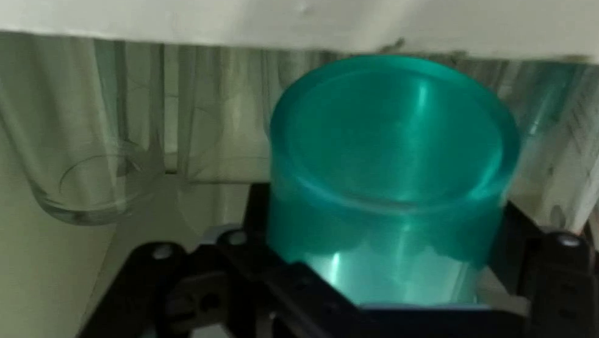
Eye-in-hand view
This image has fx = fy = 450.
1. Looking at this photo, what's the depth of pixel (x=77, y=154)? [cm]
22.1 cm
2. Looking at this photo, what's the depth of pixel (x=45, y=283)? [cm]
27.1 cm
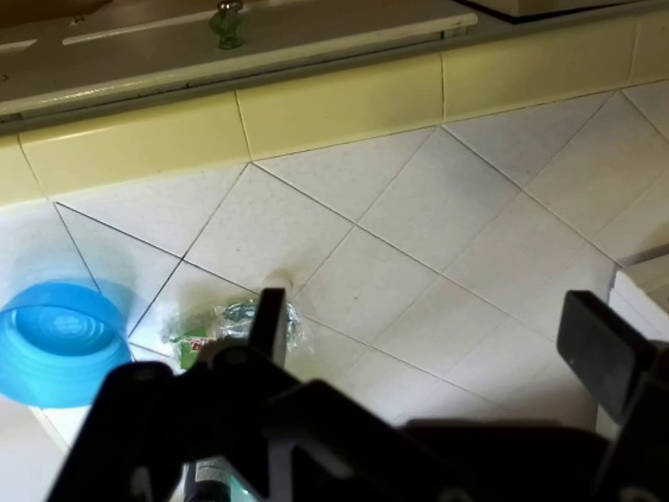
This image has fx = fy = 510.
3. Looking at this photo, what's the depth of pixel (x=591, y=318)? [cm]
14.2 cm
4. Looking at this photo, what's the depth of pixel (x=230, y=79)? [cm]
34.9 cm
